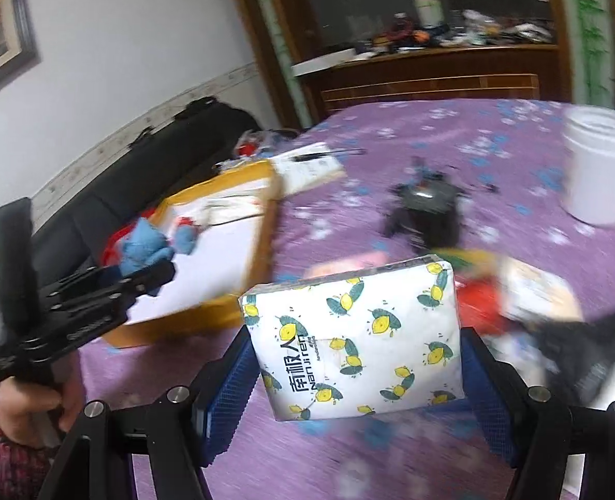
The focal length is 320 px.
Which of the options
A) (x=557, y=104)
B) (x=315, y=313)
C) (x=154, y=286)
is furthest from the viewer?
(x=557, y=104)

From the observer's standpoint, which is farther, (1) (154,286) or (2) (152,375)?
(2) (152,375)

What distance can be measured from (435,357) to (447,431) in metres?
0.111

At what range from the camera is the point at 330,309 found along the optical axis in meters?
0.098

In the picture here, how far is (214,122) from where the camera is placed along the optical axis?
1.436 m

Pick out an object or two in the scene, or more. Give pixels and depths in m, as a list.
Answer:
- lemon-print tissue pack (356, 341): 0.097 m
- table (503, 128): 0.442 m

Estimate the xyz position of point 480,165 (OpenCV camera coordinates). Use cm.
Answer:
(23.7, -11.9, 38.4)

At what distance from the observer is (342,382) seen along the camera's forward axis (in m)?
0.100

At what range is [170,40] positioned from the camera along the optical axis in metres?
1.349

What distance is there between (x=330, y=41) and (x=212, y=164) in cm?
87.2

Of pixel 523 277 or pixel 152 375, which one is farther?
pixel 152 375

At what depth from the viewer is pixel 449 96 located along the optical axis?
1037mm

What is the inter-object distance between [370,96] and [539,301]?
131.4 cm

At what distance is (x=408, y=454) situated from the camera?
0.160 metres

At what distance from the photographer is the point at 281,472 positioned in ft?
0.582

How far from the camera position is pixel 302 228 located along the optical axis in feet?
1.331

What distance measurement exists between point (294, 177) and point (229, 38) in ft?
5.428

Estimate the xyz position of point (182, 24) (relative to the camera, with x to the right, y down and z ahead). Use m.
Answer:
(-0.760, -1.240, 1.360)
